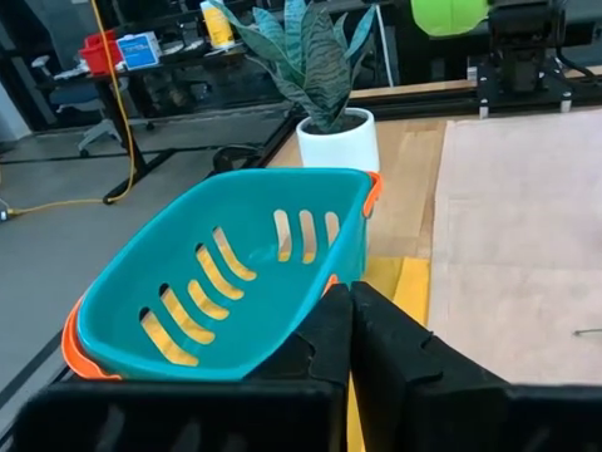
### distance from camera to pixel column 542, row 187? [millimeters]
Looks like 418 mm.

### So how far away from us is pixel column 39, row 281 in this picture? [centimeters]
Maybe 208.2 cm.

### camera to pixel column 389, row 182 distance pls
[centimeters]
Roughly 49.7 cm.

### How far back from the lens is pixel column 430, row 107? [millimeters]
Its depth is about 633 mm.

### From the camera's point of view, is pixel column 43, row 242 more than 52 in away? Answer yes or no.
yes

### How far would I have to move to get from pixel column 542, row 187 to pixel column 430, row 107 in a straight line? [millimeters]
Approximately 265 mm.

